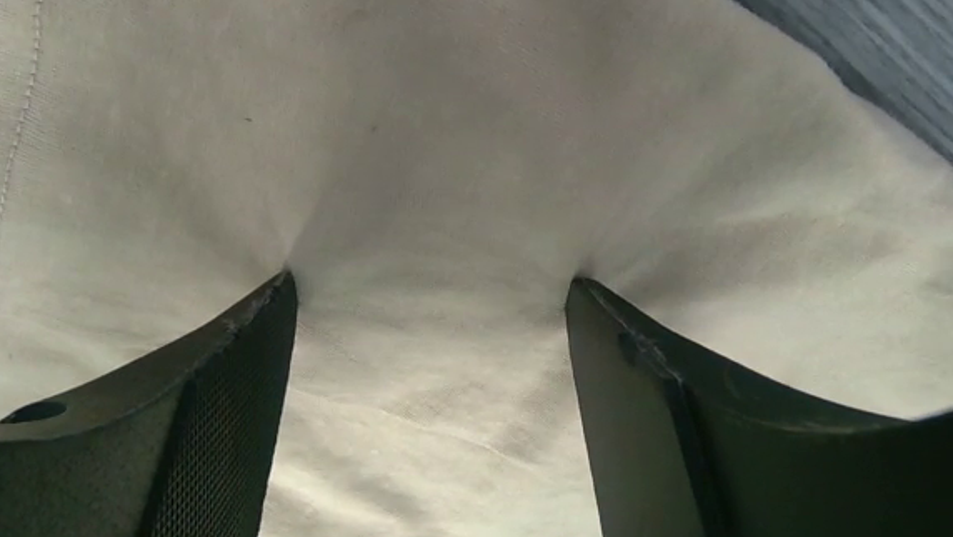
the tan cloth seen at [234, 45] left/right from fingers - 0.04 m left.
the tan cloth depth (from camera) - 0.12 m.
